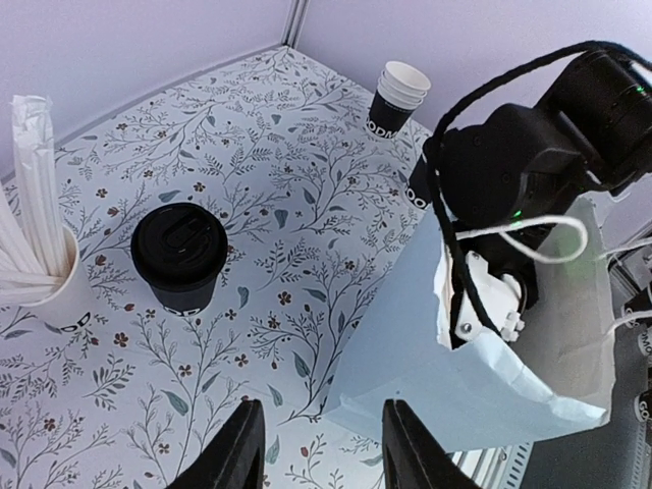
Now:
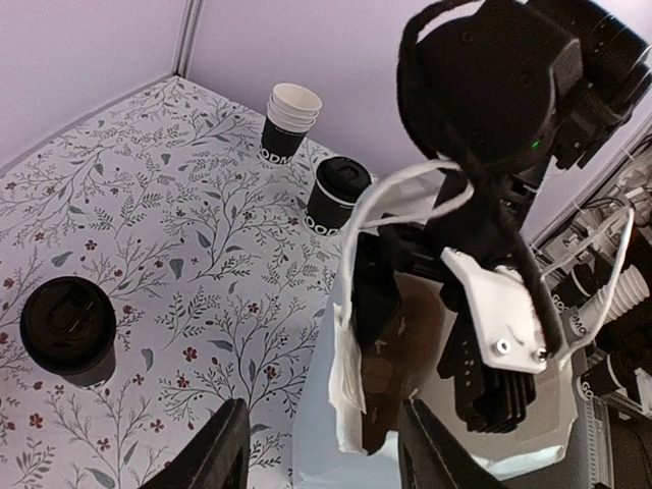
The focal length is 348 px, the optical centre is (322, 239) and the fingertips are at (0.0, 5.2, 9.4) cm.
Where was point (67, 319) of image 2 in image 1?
[181, 240]
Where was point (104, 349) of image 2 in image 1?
[211, 274]
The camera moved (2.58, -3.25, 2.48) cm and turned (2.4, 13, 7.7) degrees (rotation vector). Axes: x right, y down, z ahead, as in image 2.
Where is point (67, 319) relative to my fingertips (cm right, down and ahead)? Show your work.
Match in image 1: (181, 240)
Lens distortion: too large to triangulate
Depth ≈ 22.3 cm
Right of the camera ≈ -20.5 cm
Down from the camera ≈ 6.4 cm
From the fingertips = (right, down, depth) - fingertips = (-20.5, 6.4, 22.3) - (0.0, 5.2, 9.4) = (-20.5, 1.2, 12.9) cm
Would closing now pinch that exact spot? no
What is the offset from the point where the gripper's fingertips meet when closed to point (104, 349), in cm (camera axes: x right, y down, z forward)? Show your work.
Match in image 1: (211, 274)
Lens distortion: too large to triangulate
Depth ≈ 23.1 cm
Right of the camera ≈ -17.5 cm
Down from the camera ≈ 8.8 cm
From the fingertips = (right, down, depth) - fingertips = (-17.5, 8.8, 23.1) - (0.0, 5.2, 9.4) = (-17.5, 3.6, 13.7) cm
Would closing now pinch that exact spot? no
